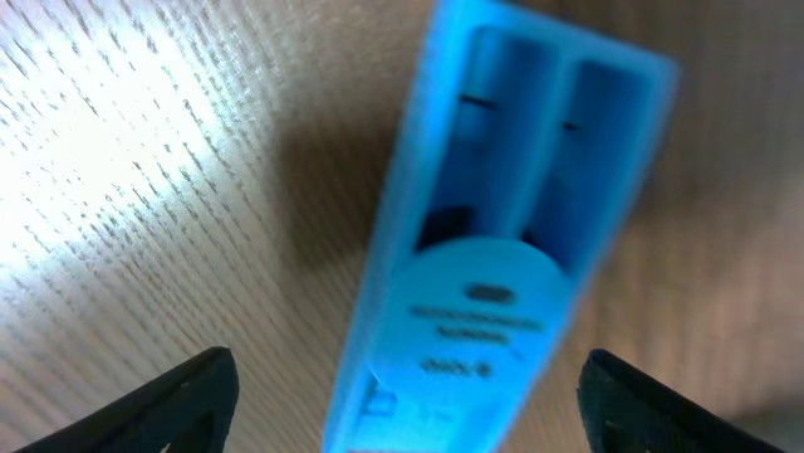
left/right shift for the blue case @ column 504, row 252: right by 24 millimeters
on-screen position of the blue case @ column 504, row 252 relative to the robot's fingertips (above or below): above
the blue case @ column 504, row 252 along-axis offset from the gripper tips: 12 millimeters
